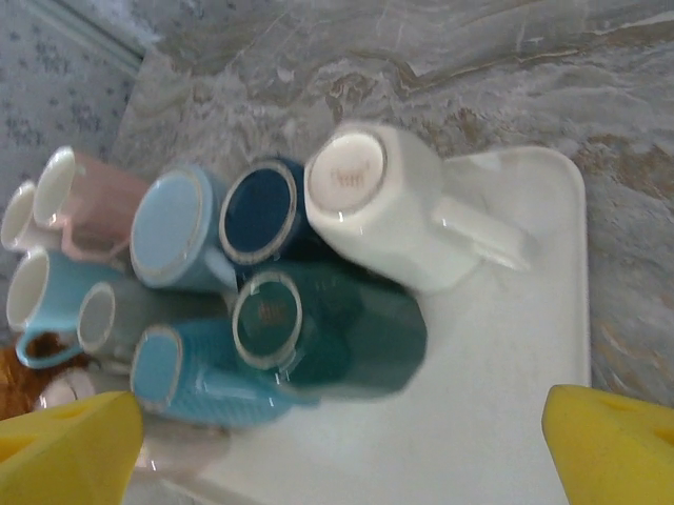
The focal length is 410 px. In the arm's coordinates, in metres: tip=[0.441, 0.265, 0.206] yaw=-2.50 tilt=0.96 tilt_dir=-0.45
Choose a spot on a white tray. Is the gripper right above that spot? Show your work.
White tray: pixel (457, 441)
Going straight down, the gripper lands at: (515, 407)
Offset right in the image ≈ -0.037 m
Offset up in the image ≈ -0.018 m
Image right, in the arm's axes = (cos(yaw), sin(yaw)) = (cos(-2.50), sin(-2.50)) = (-0.801, -0.598)
Image up, in the arm's axes = (-sin(yaw), cos(yaw)) = (0.598, -0.801)
Move = offset right · image right + offset up · image up = -0.037 · (-0.801, -0.598) + (-0.018) · (0.598, -0.801) = (0.019, 0.037) m
New position = tip + move = (0.441, 0.265) + (0.019, 0.037) = (0.460, 0.302) m
Length of the move = √(0.019² + 0.037²) = 0.042 m
Lined up (within 0.02 m)? 0.042 ≥ 0.02, so no
